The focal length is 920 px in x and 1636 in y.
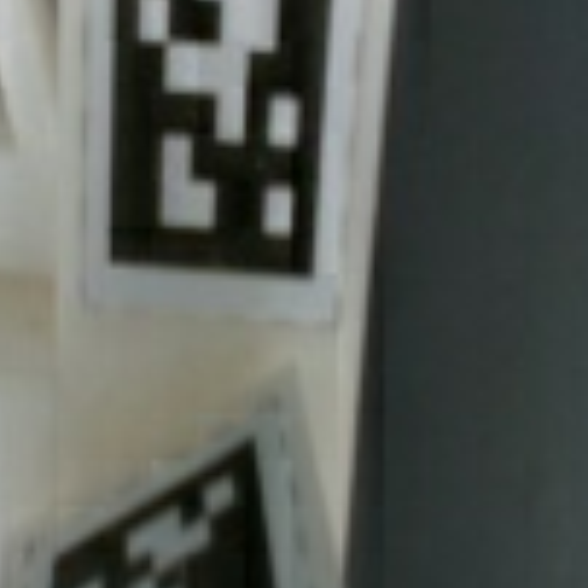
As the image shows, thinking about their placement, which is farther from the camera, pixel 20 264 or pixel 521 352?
pixel 521 352

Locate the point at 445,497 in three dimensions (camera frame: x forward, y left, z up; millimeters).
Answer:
(217, -34, -26)

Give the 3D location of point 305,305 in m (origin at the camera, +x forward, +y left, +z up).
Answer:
(0.115, -0.001, -0.001)

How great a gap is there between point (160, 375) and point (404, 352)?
0.102 metres

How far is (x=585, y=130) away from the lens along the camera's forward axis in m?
0.202

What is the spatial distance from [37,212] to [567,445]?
0.453 feet

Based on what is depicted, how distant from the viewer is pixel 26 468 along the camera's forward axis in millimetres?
117

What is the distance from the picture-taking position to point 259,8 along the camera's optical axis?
4.27 inches

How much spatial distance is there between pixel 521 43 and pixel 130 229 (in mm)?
109

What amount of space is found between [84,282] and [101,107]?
13 mm

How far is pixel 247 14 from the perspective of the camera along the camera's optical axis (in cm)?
10.8

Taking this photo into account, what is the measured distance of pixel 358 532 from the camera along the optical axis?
21.7 cm

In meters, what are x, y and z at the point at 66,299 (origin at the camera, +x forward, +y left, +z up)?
(0.112, 0.028, 0.000)

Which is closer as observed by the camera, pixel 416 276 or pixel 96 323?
pixel 96 323

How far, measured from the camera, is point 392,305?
20.5 cm

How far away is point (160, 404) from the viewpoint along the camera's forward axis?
0.376 feet

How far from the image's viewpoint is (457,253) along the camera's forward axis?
0.204 metres

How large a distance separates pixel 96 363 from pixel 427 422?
11.3 centimetres

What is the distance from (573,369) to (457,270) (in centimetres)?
3.0

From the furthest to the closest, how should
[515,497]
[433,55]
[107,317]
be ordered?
1. [515,497]
2. [433,55]
3. [107,317]

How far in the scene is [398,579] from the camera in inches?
8.70

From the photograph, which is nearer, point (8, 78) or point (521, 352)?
point (8, 78)

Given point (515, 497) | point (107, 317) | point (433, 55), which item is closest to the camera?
point (107, 317)
